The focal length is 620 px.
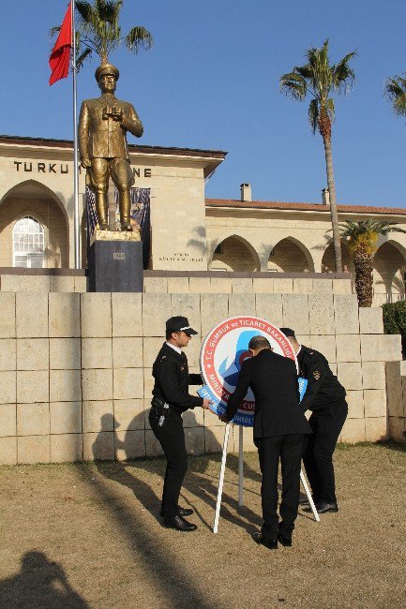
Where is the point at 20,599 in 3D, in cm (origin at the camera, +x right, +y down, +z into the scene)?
(-119, 192, 403)

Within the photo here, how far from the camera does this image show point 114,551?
4.93m

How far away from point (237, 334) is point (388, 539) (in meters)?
2.24

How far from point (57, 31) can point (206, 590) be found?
2697cm

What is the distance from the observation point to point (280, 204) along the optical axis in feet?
112

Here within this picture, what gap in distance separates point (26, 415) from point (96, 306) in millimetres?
1779

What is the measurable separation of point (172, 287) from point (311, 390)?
707 cm

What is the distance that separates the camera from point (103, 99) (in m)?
11.1

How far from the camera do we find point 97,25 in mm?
28031

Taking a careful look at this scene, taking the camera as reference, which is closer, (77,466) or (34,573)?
(34,573)

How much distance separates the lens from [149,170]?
93.3ft

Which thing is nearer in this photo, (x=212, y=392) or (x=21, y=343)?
(x=212, y=392)

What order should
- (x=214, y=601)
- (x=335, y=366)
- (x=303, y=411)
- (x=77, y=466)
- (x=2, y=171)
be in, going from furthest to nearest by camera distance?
1. (x=2, y=171)
2. (x=335, y=366)
3. (x=77, y=466)
4. (x=303, y=411)
5. (x=214, y=601)

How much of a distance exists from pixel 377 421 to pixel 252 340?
522 centimetres

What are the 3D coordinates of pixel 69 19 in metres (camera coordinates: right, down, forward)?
(-4.82, -10.33, 22.36)

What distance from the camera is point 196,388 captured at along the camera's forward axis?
364 inches

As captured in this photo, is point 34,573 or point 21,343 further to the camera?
point 21,343

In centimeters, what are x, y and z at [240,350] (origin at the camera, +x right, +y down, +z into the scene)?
(36, 45, 599)

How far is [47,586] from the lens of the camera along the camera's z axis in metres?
4.23

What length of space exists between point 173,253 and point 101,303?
19.7 metres

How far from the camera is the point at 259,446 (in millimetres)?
5145

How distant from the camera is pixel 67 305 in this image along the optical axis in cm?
878

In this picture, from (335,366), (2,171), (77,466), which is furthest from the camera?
(2,171)
